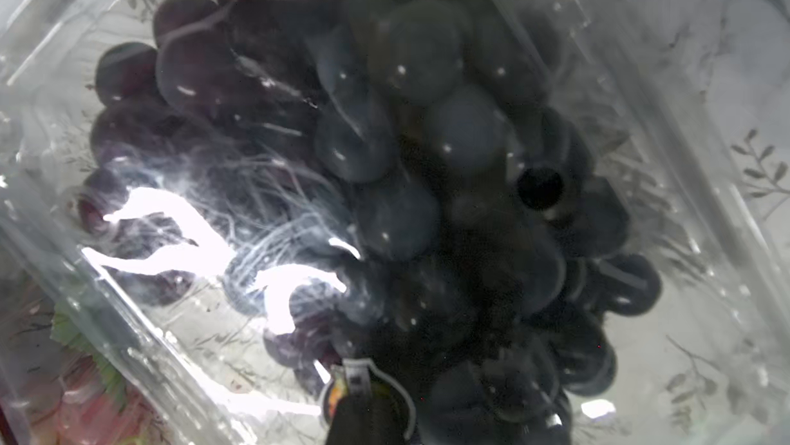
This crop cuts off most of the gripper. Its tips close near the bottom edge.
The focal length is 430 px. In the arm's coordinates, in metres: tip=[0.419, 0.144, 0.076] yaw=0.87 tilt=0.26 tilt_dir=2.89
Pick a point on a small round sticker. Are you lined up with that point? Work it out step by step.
Small round sticker: at (333, 395)
Spot straight below the gripper: (394, 281)
Gap right in the image ≈ -0.009 m
Gap up in the image ≈ 0.008 m (measured in the arm's xy plane; from this camera angle, the point appears below the landing spot)
Image right, in the arm's axes = (cos(yaw), sin(yaw)) = (cos(0.87), sin(0.87)) = (0.645, 0.764)
Image up, in the arm's axes = (-sin(yaw), cos(yaw)) = (-0.764, 0.645)
Move = gap right * image right + gap up * image up = -0.009 * (0.645, 0.764) + 0.008 * (-0.764, 0.645) = (-0.012, -0.002) m
Goal = tip + move = (0.419, 0.144) + (-0.012, -0.002) = (0.407, 0.142) m
Distance to move = sqrt((-0.012)^2 + (-0.002)^2) = 0.012 m
Lined up (within 0.02 m)? 0.012 < 0.02, so yes
